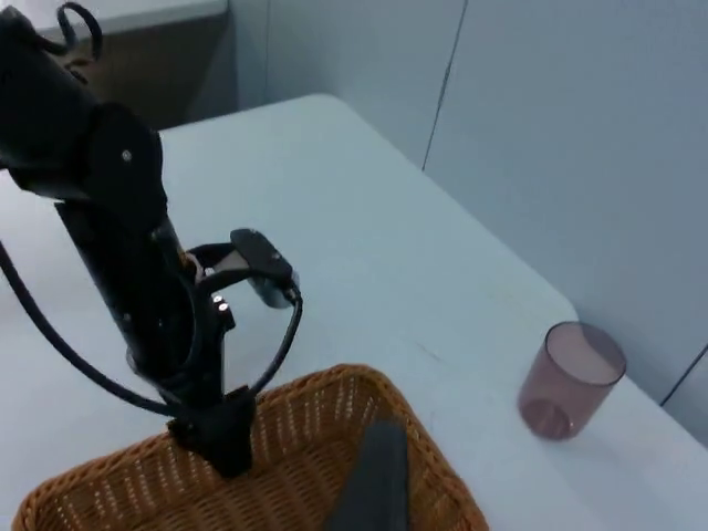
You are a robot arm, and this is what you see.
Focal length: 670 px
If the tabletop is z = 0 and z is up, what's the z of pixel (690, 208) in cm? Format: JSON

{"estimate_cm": 18.1}

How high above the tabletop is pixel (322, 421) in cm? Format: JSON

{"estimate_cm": 2.6}

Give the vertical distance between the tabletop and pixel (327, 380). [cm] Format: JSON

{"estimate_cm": 6.6}

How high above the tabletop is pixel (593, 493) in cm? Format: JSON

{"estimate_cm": 0.0}

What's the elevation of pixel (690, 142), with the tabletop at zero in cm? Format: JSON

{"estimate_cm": 23.4}

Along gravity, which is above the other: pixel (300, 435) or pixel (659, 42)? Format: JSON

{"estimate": "pixel (659, 42)"}

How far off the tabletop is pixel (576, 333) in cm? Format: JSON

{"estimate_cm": 9.4}

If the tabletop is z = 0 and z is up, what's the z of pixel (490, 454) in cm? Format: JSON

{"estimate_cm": 0.0}

